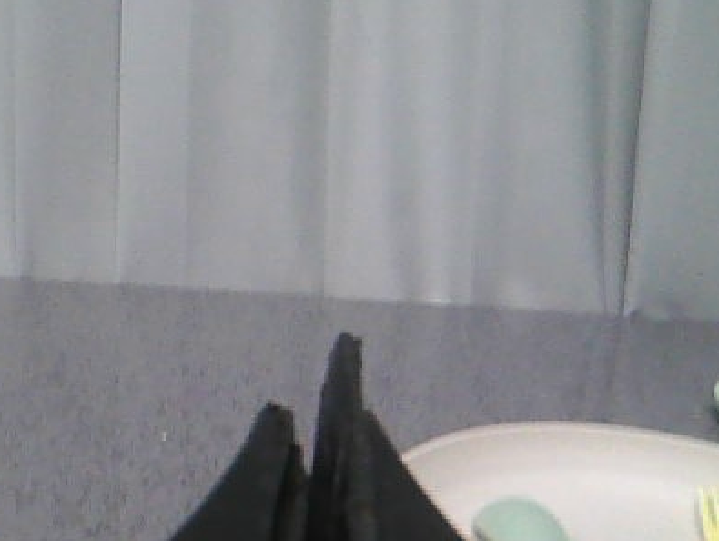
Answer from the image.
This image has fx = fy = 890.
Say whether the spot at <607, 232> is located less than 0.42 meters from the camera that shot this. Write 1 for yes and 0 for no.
0

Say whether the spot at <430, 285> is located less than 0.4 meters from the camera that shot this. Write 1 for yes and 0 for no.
0

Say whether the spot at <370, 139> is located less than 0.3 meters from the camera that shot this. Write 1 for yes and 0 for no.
0

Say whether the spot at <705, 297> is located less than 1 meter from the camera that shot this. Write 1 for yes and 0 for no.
1

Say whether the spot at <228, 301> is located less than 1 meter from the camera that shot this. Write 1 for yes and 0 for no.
1

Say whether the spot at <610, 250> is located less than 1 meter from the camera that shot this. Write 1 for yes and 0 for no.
1

